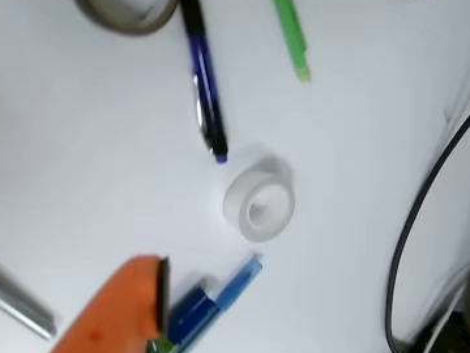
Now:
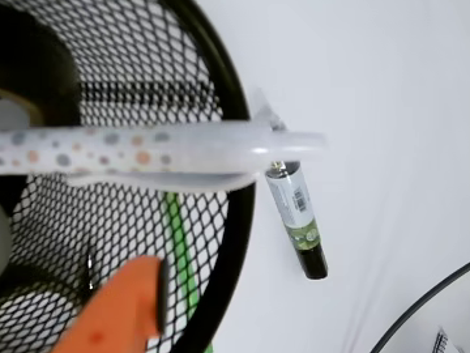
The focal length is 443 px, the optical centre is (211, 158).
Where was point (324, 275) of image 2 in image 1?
out of view
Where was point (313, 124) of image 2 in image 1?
out of view
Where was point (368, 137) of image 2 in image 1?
out of view
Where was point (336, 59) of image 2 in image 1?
out of view
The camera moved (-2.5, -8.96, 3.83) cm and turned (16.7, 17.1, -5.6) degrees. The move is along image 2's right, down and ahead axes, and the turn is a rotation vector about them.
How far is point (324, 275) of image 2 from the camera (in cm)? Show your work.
Same point in image 1: out of view, so can't triangulate
Depth ≈ 31.3 cm
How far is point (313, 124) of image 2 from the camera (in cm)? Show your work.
Same point in image 1: out of view, so can't triangulate
Depth ≈ 31.1 cm
